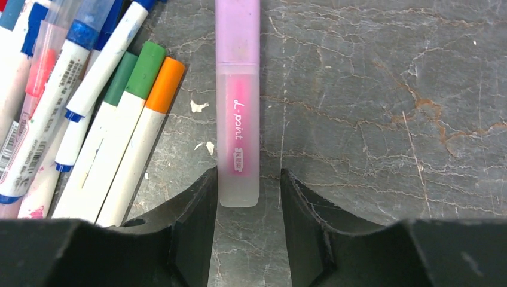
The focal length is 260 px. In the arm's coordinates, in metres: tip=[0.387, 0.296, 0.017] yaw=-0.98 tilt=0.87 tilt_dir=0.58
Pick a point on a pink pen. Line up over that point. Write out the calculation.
Pink pen: at (247, 59)
Going straight down, the gripper lands at: (249, 173)
Gap right in the picture ≈ -0.001 m
Gap up in the picture ≈ 0.061 m
Picture right, in the arm's axes = (cos(yaw), sin(yaw)) = (cos(-0.98), sin(-0.98)) = (0.557, -0.830)
Picture up, in the arm's axes = (-sin(yaw), cos(yaw)) = (0.830, 0.557)
Move = gap right × picture right + gap up × picture up = -0.001 × (0.557, -0.830) + 0.061 × (0.830, 0.557) = (0.050, 0.035) m
Goal = tip + move = (0.387, 0.296) + (0.050, 0.035) = (0.437, 0.331) m
Distance to move = √(0.050² + 0.035²) = 0.061 m
Lined up before moving (within 0.02 m)? 0.061 ≥ 0.02, so no
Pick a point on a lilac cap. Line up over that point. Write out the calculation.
Lilac cap: at (237, 13)
Going straight down, the gripper lands at: (249, 173)
Gap right in the picture ≈ -0.007 m
Gap up in the picture ≈ 0.085 m
Picture right, in the arm's axes = (cos(yaw), sin(yaw)) = (cos(-0.98), sin(-0.98)) = (0.557, -0.830)
Picture up, in the arm's axes = (-sin(yaw), cos(yaw)) = (0.830, 0.557)
Move = gap right × picture right + gap up × picture up = -0.007 × (0.557, -0.830) + 0.085 × (0.830, 0.557) = (0.067, 0.053) m
Goal = tip + move = (0.387, 0.296) + (0.067, 0.053) = (0.454, 0.349) m
Distance to move = √(0.067² + 0.053²) = 0.085 m
Lined up before moving (within 0.02 m)? 0.085 ≥ 0.02, so no
